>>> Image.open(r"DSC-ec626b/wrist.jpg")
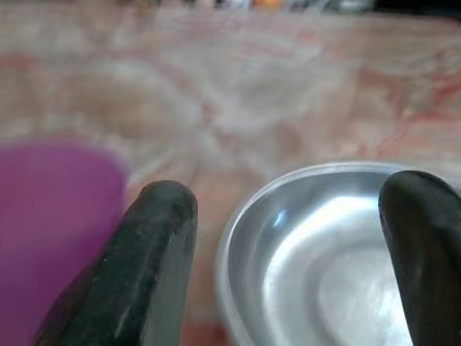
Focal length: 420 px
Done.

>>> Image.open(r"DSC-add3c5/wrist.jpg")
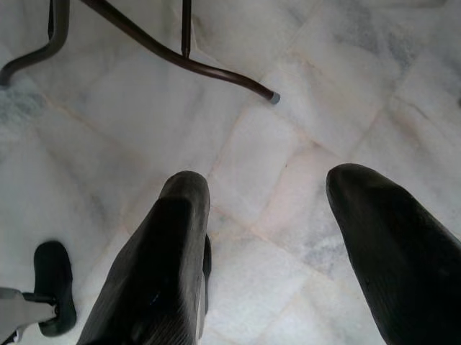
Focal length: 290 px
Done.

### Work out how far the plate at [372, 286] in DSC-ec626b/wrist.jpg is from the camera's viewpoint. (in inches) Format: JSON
{"answer_in": 9.0}

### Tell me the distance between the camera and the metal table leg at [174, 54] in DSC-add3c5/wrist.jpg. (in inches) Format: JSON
{"answer_in": 20.6}

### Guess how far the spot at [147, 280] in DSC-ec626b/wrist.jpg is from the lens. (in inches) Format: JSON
{"answer_in": 2.5}

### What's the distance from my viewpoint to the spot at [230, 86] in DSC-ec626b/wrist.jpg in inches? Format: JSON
{"answer_in": 19.1}

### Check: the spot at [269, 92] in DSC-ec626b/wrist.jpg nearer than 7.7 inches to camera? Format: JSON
{"answer": false}

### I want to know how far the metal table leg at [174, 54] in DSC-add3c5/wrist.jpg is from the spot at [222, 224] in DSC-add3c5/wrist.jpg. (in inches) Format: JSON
{"answer_in": 14.6}

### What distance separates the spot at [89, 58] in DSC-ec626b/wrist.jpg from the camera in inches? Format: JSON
{"answer_in": 21.5}

